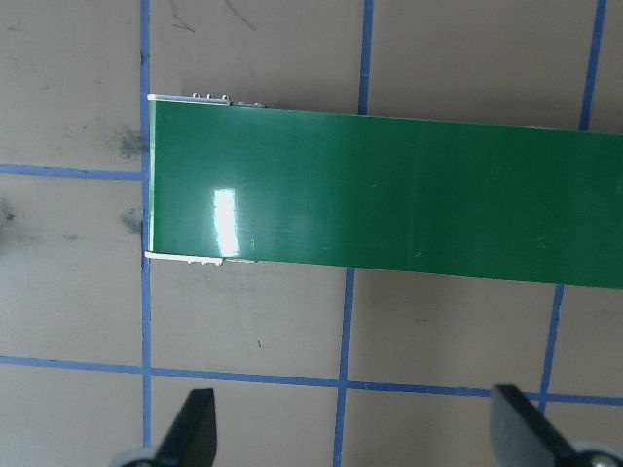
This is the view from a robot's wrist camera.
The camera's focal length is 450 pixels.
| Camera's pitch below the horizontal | 81° |
